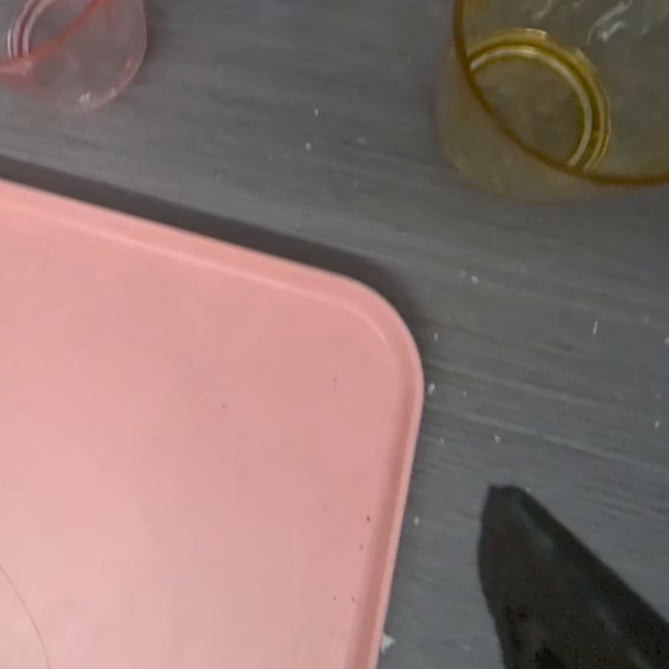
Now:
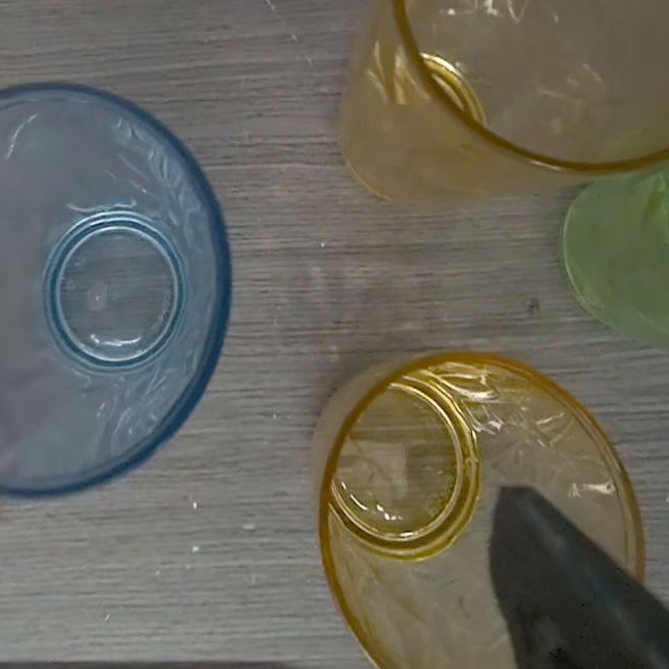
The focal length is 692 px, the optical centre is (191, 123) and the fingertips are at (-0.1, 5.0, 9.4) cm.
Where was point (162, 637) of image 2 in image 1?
[262, 207]
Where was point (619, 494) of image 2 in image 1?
out of view
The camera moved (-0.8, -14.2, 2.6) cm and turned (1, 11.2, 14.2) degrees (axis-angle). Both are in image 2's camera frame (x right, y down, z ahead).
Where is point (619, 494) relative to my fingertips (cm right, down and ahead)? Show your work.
In image 1: out of view, so can't triangulate
Estimated depth: about 18.4 cm
Right of the camera: about 11.4 cm
Down from the camera: about 9.3 cm
From the fingertips = (right, down, depth) - fingertips = (11.4, 9.3, 18.4) - (-0.1, 5.0, 9.4) = (11.5, 4.3, 9.0) cm
Between the fingers? no
